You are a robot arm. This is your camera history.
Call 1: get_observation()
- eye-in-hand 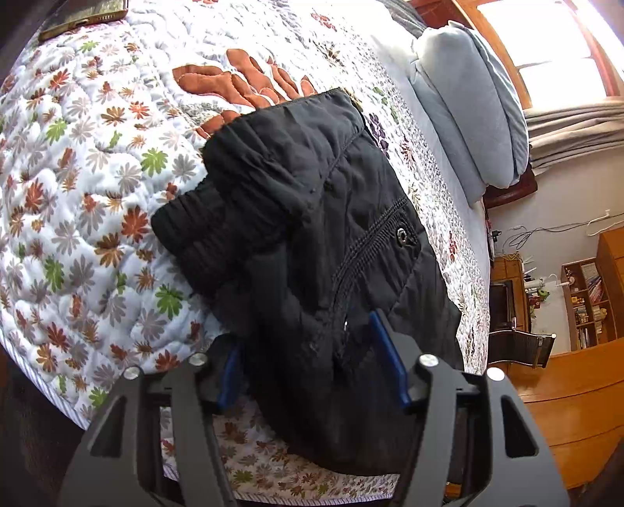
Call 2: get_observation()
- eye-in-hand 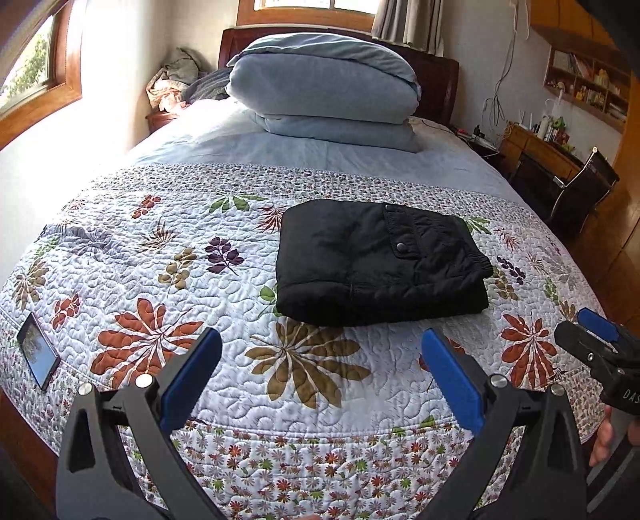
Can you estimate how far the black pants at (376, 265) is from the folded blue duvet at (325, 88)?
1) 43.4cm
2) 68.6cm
2) 68.6cm
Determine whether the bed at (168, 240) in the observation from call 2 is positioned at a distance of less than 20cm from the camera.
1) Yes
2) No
2) No
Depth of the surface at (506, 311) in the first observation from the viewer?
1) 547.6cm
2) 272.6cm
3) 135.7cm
3) 135.7cm
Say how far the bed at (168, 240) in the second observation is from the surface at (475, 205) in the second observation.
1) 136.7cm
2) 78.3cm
2) 78.3cm
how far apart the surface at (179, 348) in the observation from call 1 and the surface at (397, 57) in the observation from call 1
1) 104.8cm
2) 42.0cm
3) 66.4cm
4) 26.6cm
1) 104.8cm
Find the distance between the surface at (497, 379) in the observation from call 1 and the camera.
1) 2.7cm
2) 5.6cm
2) 5.6cm
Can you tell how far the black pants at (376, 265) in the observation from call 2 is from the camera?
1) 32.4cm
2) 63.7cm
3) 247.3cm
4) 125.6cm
1) 32.4cm
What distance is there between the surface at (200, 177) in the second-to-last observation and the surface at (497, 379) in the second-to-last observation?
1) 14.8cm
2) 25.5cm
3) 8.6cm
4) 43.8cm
1) 14.8cm
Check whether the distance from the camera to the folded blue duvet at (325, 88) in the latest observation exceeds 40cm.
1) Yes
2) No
1) Yes
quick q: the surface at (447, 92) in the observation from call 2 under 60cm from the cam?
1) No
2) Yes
1) No
